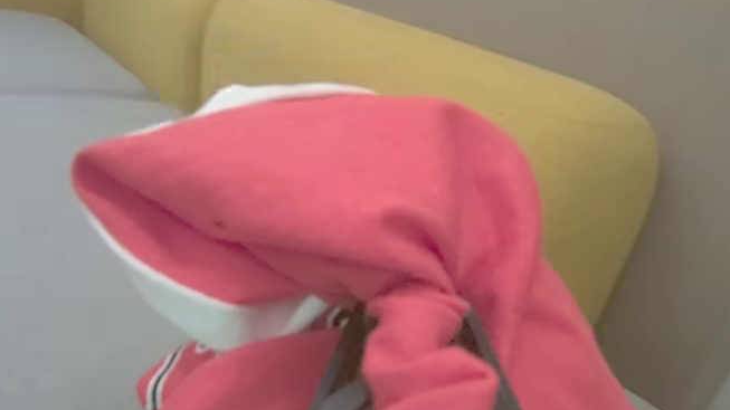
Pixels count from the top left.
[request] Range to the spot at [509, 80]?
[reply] about 79.5 cm
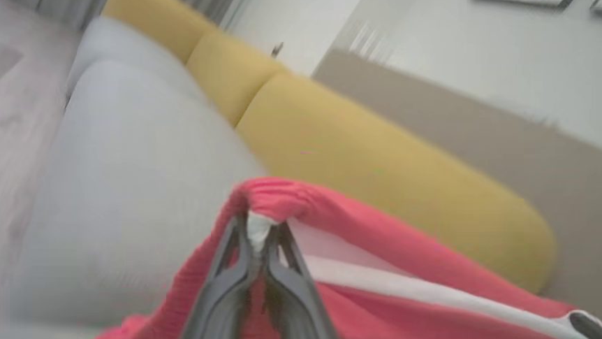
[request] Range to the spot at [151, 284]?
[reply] about 36.9 cm
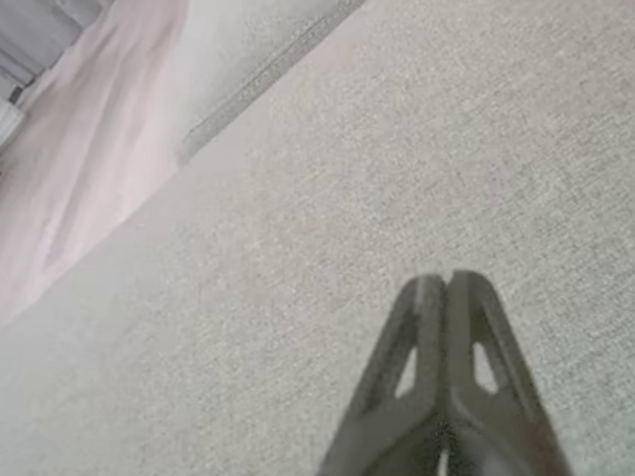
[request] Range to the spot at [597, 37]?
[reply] about 23.1 cm
